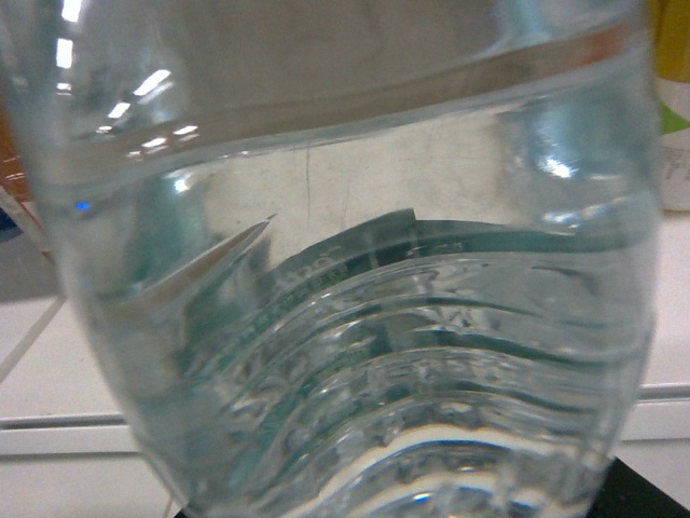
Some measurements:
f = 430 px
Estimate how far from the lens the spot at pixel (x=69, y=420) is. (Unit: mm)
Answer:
326 millimeters.
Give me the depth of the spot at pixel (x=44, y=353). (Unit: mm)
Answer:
387 millimeters.
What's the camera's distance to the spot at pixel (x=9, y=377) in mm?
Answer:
372 millimeters.
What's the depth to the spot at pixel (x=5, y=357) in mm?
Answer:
392 millimeters.
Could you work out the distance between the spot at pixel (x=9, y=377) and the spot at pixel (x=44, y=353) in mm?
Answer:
30 millimeters.
